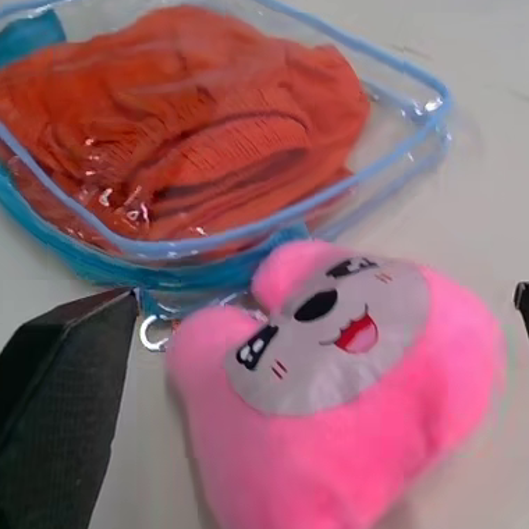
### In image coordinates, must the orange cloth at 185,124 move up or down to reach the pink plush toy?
down

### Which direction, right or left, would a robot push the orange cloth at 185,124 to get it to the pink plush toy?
right

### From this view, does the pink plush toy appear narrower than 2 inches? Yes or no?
no

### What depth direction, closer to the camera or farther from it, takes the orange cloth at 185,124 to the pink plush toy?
closer

